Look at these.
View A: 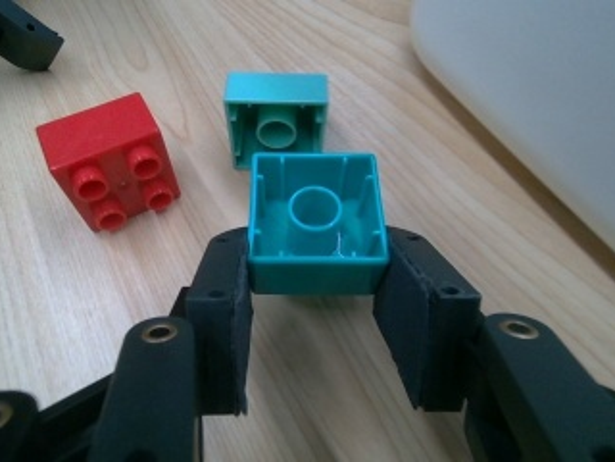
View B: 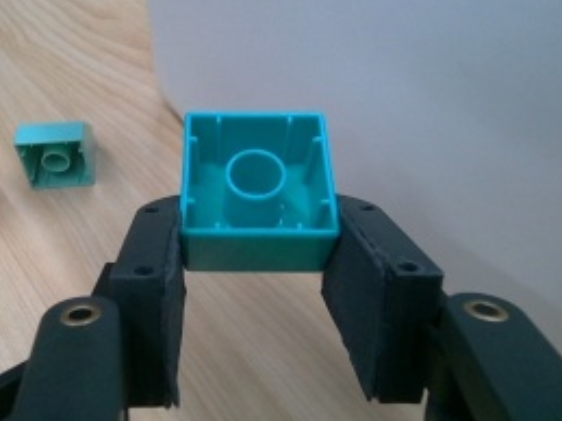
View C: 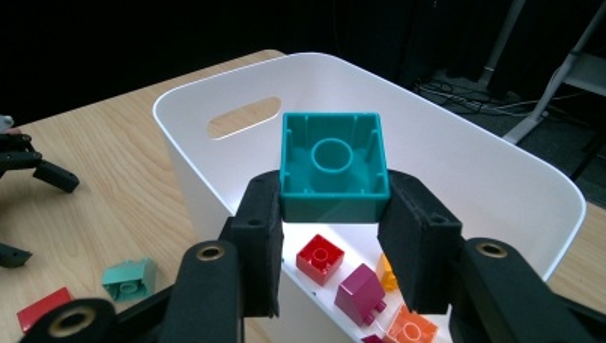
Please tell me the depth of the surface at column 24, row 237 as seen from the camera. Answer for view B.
20.3 cm
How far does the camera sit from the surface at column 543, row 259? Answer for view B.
12.2 cm
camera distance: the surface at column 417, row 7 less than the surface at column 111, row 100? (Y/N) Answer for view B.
Y
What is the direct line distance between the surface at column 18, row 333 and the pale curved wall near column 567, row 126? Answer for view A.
16.7 cm
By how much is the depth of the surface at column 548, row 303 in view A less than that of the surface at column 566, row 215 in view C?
6.2 cm
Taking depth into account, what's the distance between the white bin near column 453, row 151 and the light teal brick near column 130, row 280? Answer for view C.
27.6 cm
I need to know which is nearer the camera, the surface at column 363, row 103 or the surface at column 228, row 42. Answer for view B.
the surface at column 363, row 103
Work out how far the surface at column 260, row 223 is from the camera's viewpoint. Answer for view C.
7.3 cm
